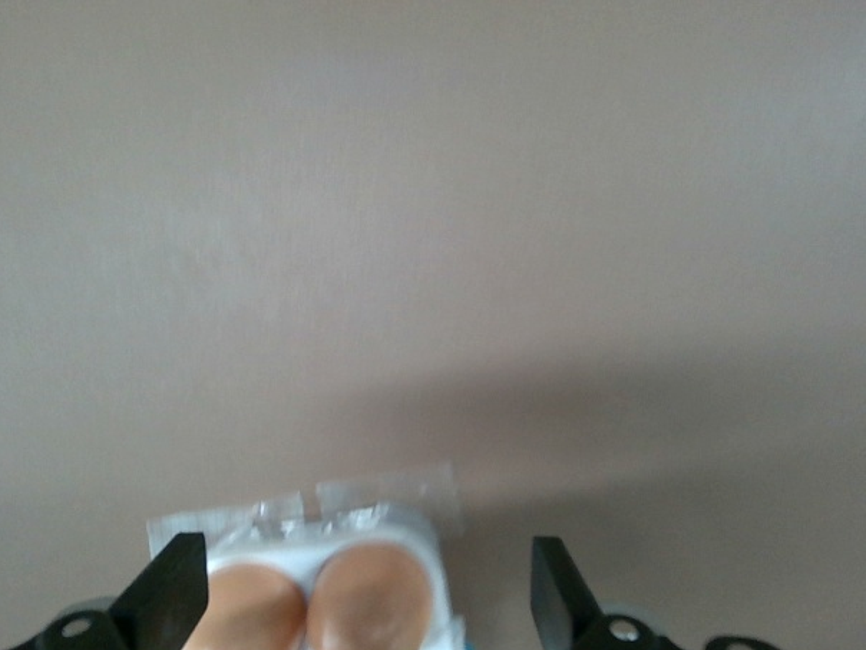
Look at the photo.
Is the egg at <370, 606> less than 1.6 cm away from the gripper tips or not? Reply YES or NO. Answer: NO
